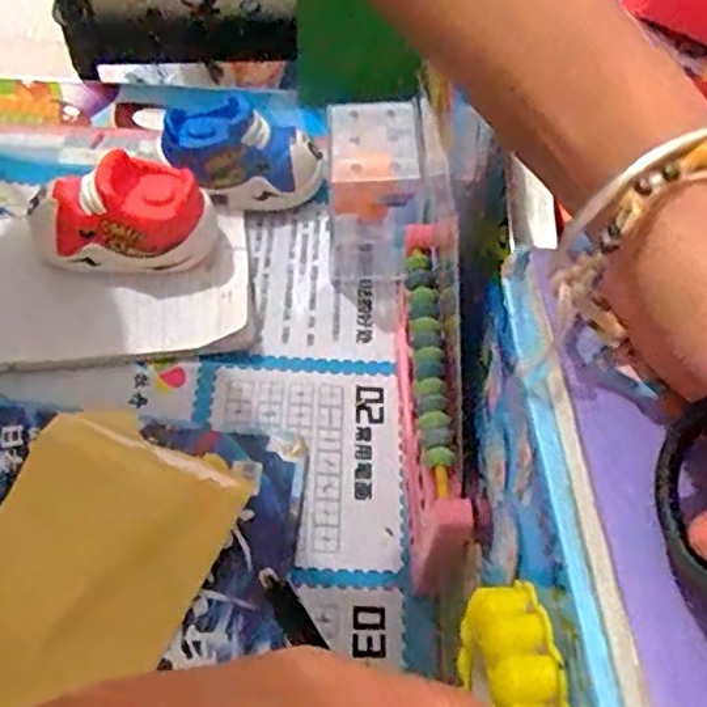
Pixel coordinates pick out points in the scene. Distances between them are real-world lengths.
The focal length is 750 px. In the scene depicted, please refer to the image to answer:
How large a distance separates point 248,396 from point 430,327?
0.15 metres

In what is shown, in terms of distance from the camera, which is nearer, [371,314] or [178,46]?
[371,314]

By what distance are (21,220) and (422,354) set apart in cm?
34.6

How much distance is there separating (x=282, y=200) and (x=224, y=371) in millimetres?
146

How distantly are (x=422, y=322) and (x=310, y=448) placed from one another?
0.410 ft

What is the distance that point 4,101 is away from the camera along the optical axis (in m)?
0.65

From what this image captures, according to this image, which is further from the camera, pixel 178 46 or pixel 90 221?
pixel 178 46

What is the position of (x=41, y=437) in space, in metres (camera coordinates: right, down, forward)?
(-0.186, 0.050, 0.447)

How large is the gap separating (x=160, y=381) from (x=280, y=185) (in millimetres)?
173

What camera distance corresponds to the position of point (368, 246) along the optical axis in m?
0.55

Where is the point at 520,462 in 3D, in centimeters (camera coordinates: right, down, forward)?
(5.6, 3.6, 25.0)

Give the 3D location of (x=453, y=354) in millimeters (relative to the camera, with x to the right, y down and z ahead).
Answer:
(49, 0, 366)

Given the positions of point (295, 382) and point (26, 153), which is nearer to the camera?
point (295, 382)

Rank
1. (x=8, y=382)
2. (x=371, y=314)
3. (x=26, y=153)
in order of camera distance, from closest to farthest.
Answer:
(x=8, y=382) → (x=371, y=314) → (x=26, y=153)

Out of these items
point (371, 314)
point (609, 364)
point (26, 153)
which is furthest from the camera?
point (26, 153)

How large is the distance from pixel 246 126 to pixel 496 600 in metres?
0.42

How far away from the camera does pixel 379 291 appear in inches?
20.98

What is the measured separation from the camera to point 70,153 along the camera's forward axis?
1.981ft

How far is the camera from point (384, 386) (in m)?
0.49

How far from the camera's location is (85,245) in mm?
497

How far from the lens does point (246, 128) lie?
0.55 meters

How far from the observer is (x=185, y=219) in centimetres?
50.0

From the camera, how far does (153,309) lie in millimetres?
508
